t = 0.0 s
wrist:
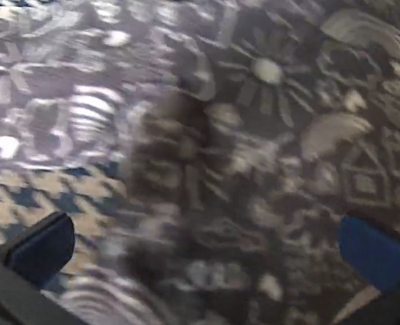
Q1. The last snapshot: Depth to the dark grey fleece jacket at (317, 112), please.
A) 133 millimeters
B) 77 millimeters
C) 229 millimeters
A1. C

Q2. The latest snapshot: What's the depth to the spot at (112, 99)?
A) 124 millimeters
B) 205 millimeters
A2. B

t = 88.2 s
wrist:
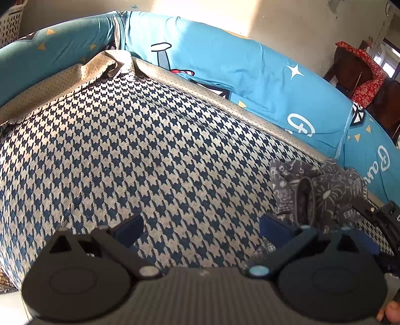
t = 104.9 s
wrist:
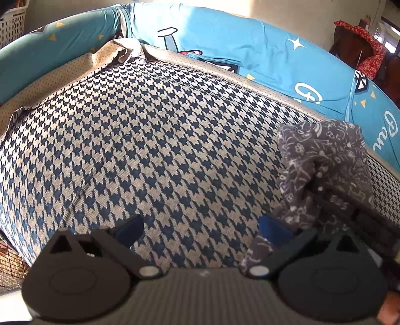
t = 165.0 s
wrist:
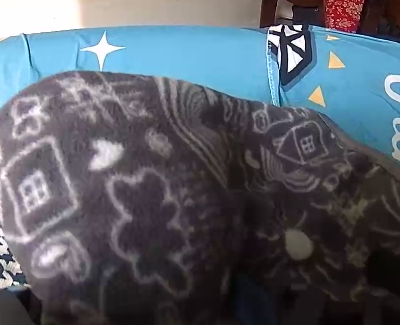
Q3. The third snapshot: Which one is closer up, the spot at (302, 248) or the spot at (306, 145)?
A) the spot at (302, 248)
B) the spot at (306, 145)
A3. A

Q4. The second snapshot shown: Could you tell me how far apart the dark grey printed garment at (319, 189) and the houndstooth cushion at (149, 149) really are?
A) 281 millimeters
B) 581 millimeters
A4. A

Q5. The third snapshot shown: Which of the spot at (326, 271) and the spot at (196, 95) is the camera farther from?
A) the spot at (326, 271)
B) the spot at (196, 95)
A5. B

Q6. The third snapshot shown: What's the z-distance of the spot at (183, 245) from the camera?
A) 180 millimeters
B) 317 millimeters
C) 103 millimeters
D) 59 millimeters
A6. A

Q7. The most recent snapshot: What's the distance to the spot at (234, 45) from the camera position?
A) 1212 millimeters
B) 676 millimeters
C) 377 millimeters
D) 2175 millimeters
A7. C

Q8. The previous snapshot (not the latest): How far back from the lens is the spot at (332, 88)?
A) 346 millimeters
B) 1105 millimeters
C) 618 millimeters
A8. A

